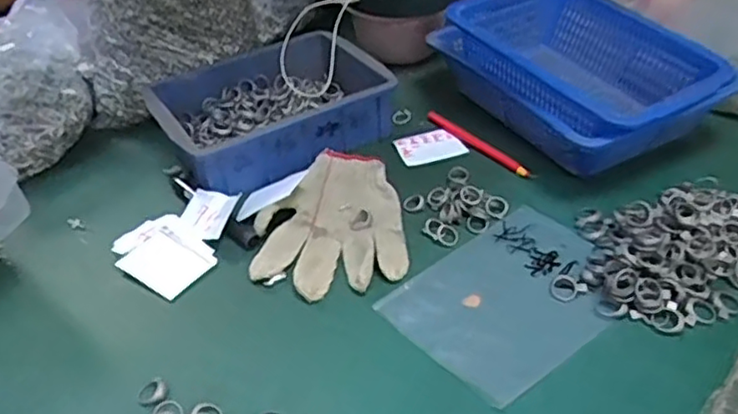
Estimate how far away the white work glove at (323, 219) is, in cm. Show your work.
Edges: (249, 265), (409, 265)
True size: about 15.6 cm
Size in pixels = 409 - 249 = 160 px
Focal length: about 650 px
Distance from the camera = focal length * true size / size in pixels = 650 * 15.6 / 160 = 63.4 cm
